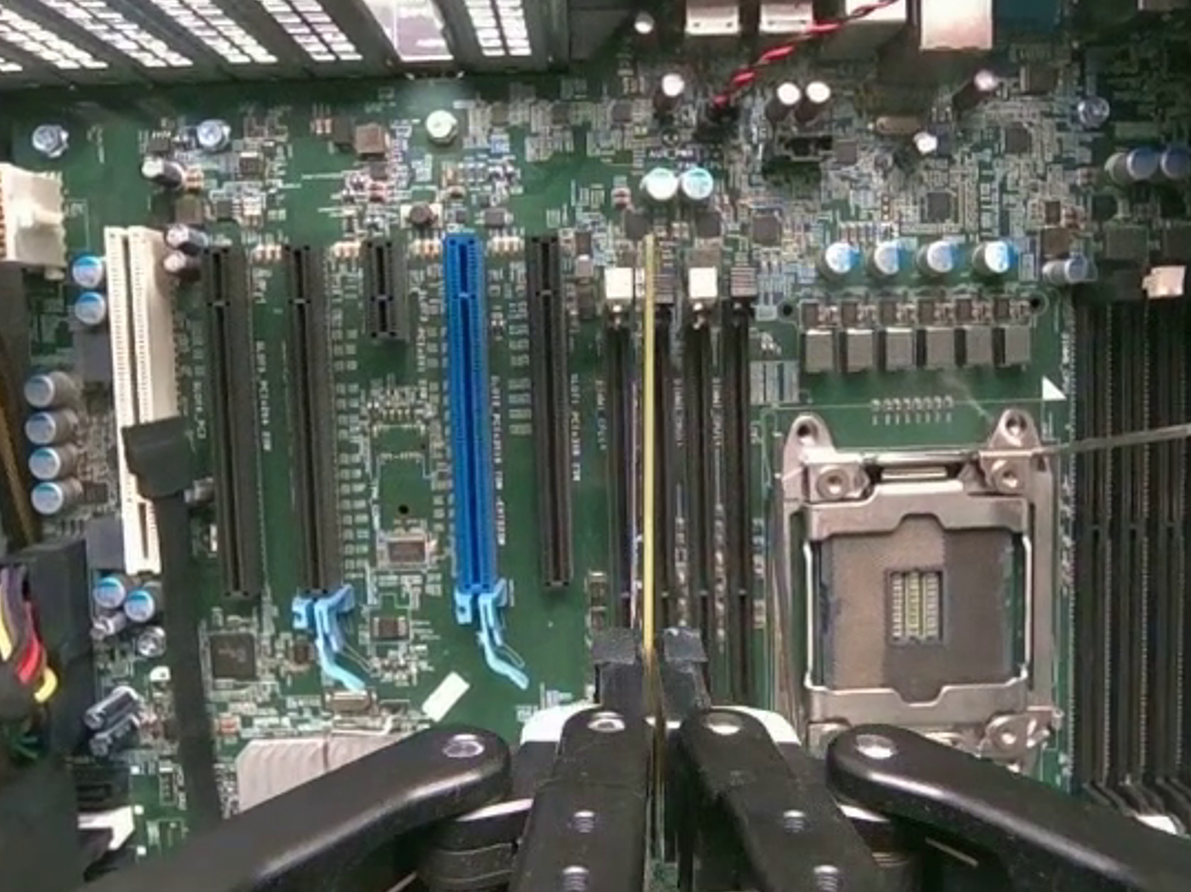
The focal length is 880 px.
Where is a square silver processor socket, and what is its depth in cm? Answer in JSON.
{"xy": [913, 585], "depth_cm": 23.2}
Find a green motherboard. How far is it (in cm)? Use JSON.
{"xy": [408, 198], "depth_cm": 22.6}
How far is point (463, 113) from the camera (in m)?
0.225
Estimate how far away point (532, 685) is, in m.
0.234
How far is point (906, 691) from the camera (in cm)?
23.2
